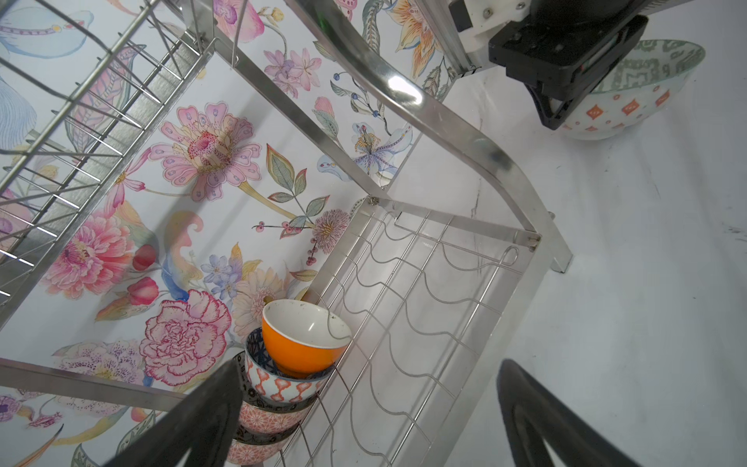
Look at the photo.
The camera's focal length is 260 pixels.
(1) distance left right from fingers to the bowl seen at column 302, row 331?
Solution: Left: 0.093 m.
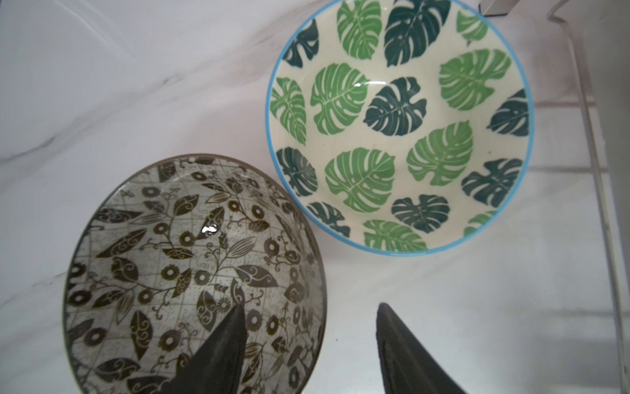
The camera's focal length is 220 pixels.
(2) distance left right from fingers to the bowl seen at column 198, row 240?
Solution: Left: 0.073 m.
